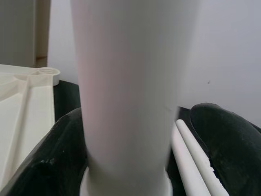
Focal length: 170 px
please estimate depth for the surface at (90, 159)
66 mm
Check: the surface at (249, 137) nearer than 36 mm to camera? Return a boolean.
false
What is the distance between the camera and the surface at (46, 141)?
62 mm
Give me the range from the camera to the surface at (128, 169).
62 mm
